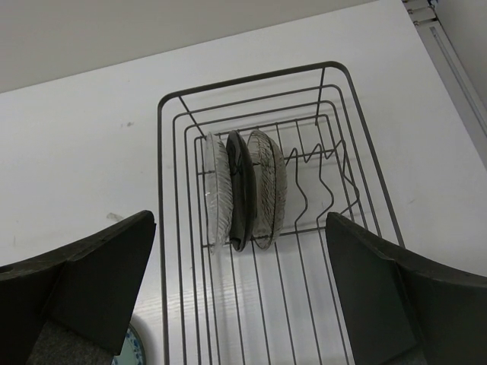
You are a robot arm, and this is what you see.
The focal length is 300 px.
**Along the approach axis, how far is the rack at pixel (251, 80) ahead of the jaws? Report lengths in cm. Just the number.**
26.8

